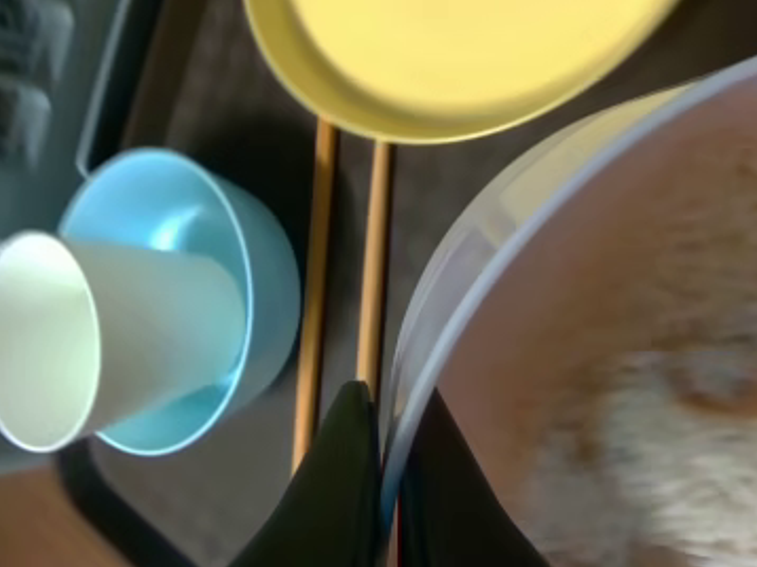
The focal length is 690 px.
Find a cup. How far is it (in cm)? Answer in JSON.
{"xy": [106, 318], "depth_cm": 22.8}
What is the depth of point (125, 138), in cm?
33.6
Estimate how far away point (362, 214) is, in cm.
27.7
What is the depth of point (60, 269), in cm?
26.5
